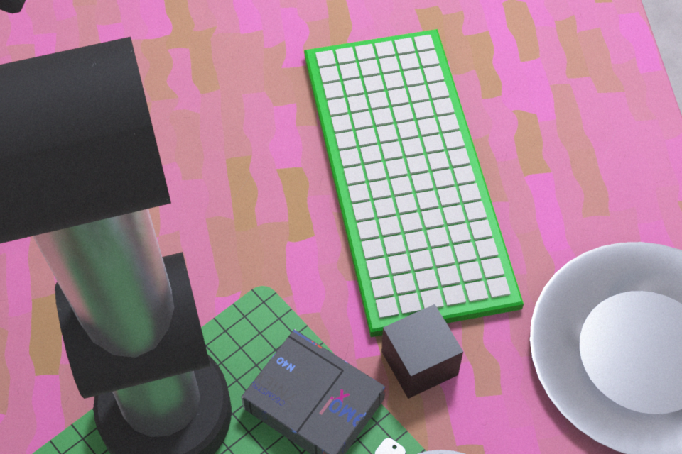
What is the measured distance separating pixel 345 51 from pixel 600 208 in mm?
279

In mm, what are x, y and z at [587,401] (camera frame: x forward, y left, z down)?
(929, -196, 139)

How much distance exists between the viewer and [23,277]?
39.29 inches

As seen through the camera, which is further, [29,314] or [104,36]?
[104,36]

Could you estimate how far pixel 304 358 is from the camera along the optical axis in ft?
3.048

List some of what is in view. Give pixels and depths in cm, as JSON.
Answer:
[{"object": "keyboard", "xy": [409, 181], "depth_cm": 102.6}, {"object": "cube", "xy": [421, 351], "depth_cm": 91.1}]

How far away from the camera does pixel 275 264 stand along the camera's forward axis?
3.292 ft

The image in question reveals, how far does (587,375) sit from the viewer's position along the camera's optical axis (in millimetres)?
946

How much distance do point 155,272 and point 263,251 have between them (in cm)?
34.2

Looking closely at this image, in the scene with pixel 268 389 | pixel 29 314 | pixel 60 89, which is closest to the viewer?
pixel 60 89

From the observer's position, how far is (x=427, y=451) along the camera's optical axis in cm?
88.1

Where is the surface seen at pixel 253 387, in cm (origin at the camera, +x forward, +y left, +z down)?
(91.6, 6.8, 12.6)

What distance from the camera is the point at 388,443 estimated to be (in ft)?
3.012

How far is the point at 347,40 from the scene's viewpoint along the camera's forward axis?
112.8 cm

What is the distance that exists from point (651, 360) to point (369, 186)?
280mm

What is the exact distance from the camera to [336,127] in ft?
3.464

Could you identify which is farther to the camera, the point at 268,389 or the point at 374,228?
the point at 374,228

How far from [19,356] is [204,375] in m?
0.164
